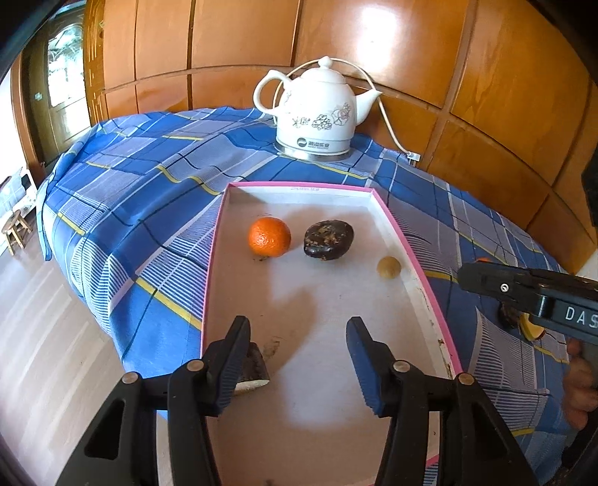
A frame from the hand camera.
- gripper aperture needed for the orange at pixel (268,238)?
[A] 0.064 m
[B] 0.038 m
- [B] 0.038 m
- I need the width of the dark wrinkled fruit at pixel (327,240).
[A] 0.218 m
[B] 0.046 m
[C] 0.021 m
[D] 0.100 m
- [B] 0.046 m
